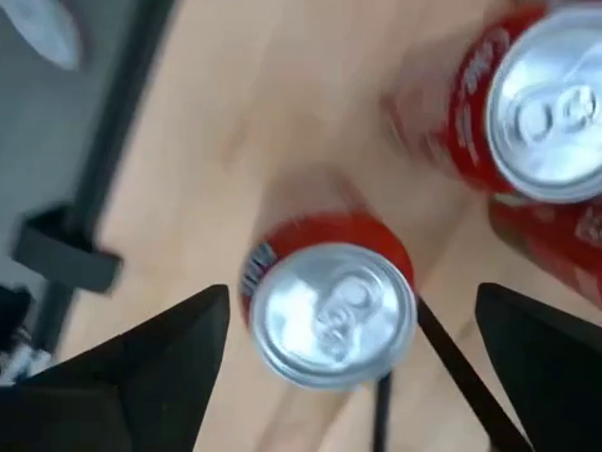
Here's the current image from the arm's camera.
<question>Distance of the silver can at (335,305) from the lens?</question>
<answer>12.8 centimetres</answer>
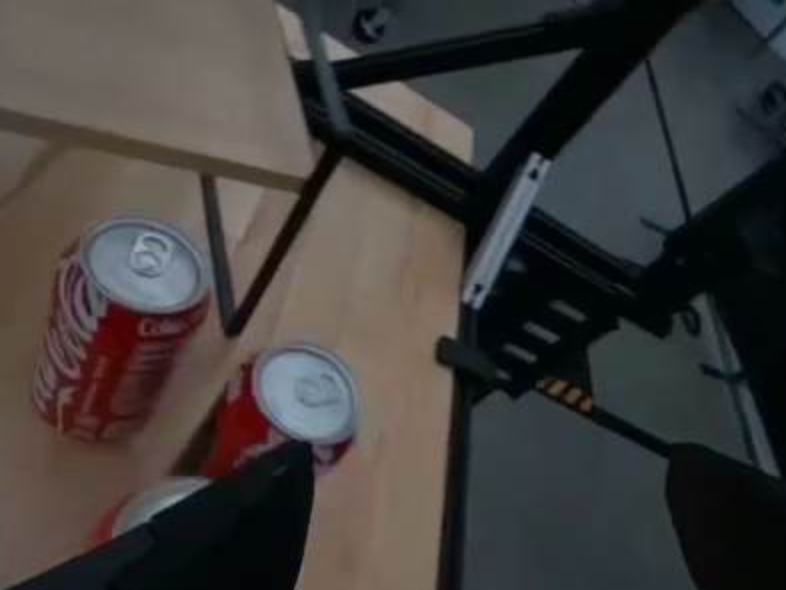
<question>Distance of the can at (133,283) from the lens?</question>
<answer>27.6 centimetres</answer>
